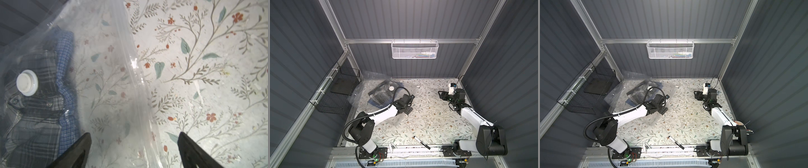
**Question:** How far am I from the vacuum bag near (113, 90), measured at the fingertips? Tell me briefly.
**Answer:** Approximately 13.0 cm.

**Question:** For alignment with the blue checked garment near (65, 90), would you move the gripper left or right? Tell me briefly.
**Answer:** Easy: left.

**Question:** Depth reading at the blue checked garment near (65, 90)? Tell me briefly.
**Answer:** Somewhere near 21.9 cm.

